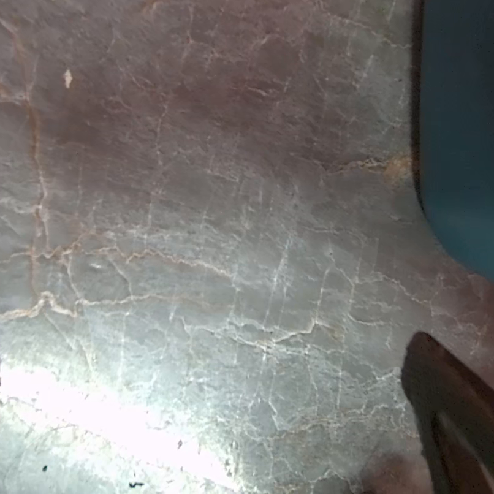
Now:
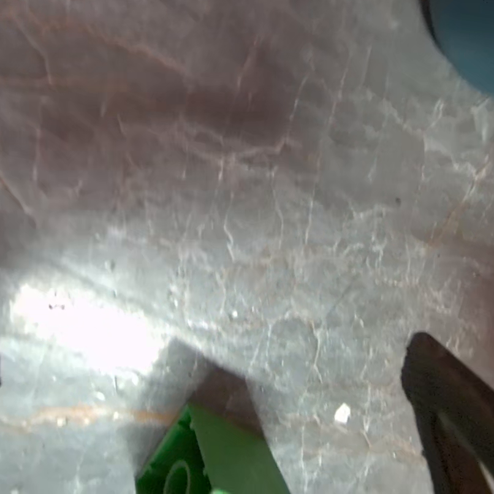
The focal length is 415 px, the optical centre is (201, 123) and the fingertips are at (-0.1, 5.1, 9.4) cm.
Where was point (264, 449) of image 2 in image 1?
out of view
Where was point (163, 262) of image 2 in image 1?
[220, 437]
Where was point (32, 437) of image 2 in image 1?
out of view
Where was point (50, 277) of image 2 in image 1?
[130, 459]
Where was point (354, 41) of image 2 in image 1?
[365, 235]
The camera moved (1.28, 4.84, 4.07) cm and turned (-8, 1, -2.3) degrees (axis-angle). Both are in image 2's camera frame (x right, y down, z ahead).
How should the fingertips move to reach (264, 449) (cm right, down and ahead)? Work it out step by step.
Same point in image 1: out of view, so can't triangulate
Estimated depth ≈ 15.0 cm
Right of the camera ≈ 2.3 cm
Down from the camera ≈ 11.1 cm
From the fingertips = (right, down, depth) - fingertips = (2.3, 11.1, 15.0) - (-0.1, 5.1, 9.4) = (2.4, 6.0, 5.6) cm
If I closed now, would that point be between the fingertips? no
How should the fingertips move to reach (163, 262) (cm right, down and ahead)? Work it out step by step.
Same point in image 1: (220, 437)
Lens distortion: small, but non-square pixels can throw off triangulation
Estimated depth ≈ 13.4 cm
Right of the camera ≈ -1.2 cm
Down from the camera ≈ 4.2 cm
From the fingertips = (right, down, depth) - fingertips = (-1.2, 4.2, 13.4) - (-0.1, 5.1, 9.4) = (-1.1, -0.9, 4.0) cm
If I closed now, would that point be between the fingertips? no
